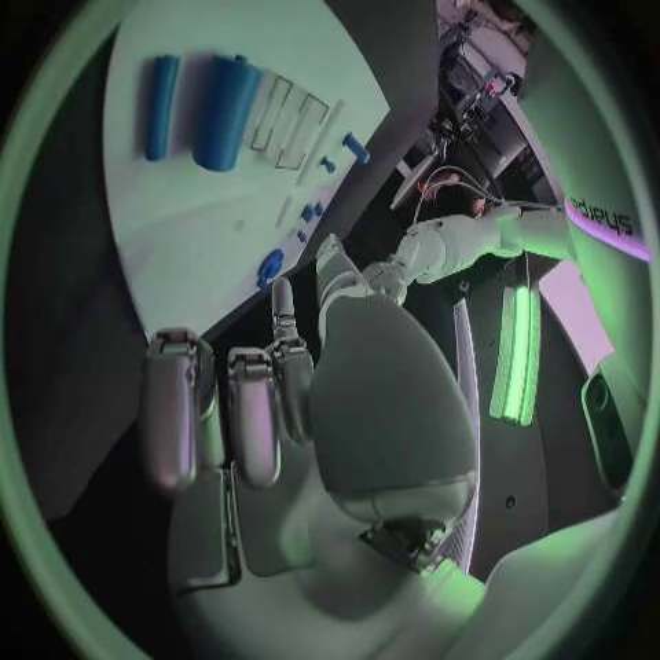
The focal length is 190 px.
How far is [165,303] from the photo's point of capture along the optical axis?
0.17 m

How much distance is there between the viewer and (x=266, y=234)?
0.877 feet

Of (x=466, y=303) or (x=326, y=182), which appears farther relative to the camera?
(x=466, y=303)

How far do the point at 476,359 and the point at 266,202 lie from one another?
2.57 meters

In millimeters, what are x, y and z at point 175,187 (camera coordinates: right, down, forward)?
(-116, -87, 98)

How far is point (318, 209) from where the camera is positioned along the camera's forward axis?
32.4 cm

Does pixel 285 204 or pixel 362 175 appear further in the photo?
pixel 362 175

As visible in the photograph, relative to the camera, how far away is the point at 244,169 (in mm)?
145

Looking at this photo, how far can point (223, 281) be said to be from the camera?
9.99 inches

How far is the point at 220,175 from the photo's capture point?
127 mm

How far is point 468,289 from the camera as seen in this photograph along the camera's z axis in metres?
2.56

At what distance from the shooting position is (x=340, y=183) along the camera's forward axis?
34.7 cm

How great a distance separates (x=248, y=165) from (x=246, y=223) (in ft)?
0.24

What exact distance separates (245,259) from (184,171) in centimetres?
17.1

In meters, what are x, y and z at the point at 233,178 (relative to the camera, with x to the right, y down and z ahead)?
(-0.089, -0.115, 0.142)

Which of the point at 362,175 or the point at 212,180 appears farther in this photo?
the point at 362,175

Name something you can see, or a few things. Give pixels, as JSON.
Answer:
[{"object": "cylinders", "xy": [219, 94]}]

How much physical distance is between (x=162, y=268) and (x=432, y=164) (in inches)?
71.10
